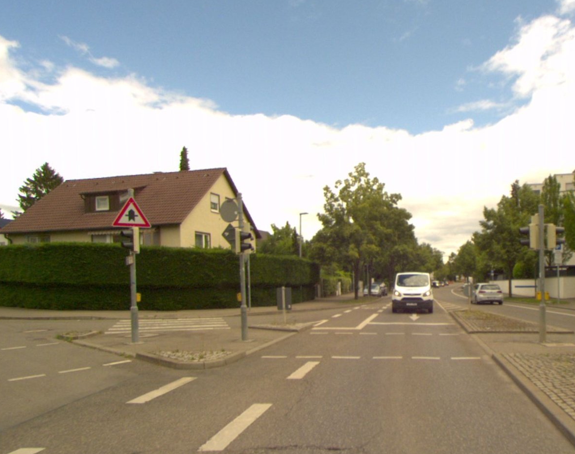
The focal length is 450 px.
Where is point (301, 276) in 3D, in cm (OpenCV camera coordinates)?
(113, 320, 2849)

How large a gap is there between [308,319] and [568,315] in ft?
38.7

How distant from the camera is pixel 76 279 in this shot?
2193cm

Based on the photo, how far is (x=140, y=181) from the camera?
120 ft

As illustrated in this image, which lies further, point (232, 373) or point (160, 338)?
point (160, 338)

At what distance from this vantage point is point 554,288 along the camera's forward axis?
3093 cm

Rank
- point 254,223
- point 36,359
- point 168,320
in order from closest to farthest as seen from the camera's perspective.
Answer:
point 36,359 < point 168,320 < point 254,223

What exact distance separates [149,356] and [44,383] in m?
2.26

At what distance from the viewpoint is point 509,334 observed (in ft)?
36.7

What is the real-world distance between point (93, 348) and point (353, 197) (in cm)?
2237

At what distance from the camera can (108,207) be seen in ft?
109

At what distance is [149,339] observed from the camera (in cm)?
1344

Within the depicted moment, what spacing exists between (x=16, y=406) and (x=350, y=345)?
6831 mm

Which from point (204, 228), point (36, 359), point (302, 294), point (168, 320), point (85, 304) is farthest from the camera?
point (204, 228)

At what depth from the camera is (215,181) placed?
33.1 metres

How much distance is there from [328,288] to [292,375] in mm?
31438

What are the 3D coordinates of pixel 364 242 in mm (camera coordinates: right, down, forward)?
(5566, 1074, 30880)

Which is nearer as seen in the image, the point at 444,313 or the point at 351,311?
the point at 444,313

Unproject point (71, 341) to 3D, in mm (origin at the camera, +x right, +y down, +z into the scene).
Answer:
(-5380, 3076, 12915)

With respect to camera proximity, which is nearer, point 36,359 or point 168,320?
point 36,359

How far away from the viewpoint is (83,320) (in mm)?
19779

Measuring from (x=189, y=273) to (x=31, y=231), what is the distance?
640 inches

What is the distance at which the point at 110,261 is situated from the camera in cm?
2188
